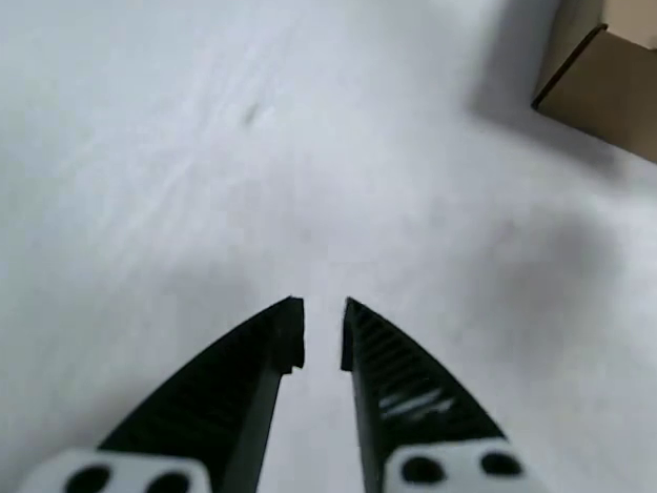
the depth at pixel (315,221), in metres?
0.189

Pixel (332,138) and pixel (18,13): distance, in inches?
5.9

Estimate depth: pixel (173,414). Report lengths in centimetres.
9.0

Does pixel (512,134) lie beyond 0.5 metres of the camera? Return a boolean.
false

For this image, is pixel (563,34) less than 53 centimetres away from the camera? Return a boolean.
true

